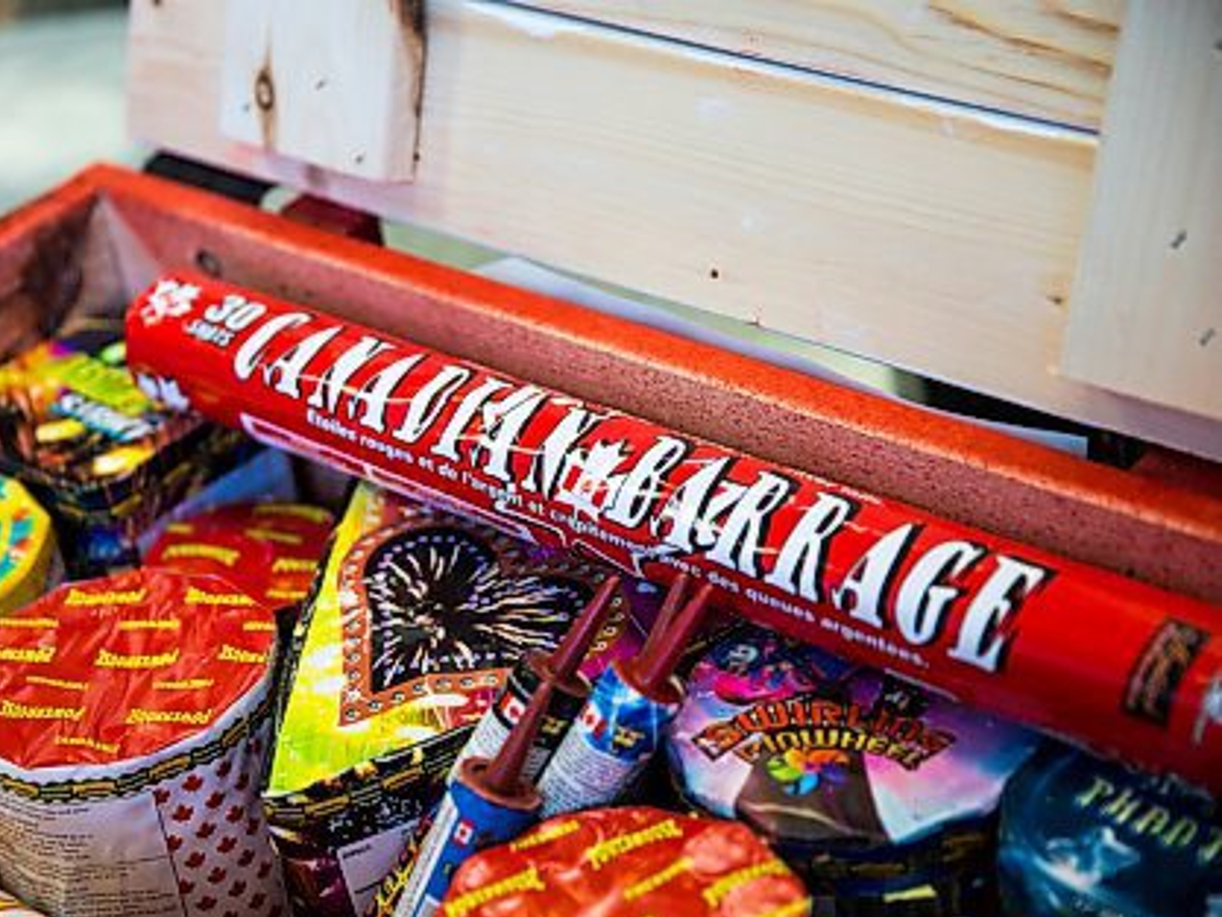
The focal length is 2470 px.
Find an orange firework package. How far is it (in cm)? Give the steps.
Position in the image: (622, 900)
Edges: (441, 909), (804, 895)
Span in pixels = sqrt((804 - 441)^2 + (909 - 895)^2) = 363 px
Physical span ≈ 8.3 cm
Depth = focal length * physical span / span in pixels = 2470 * 8.3 / 363 = 56.5 cm
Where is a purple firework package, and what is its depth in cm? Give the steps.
Position in the image: (848, 774)
Edges: (690, 684), (991, 859)
Span in pixels = sqrt((991 - 690)^2 + (859 - 684)^2) = 348 px
Physical span ≈ 8.5 cm
Depth = focal length * physical span / span in pixels = 2470 * 8.5 / 348 = 60.3 cm
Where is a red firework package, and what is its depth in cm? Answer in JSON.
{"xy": [130, 766], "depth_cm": 64.4}
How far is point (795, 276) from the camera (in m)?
0.692
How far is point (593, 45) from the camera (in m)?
0.714
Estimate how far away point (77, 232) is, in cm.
85.3
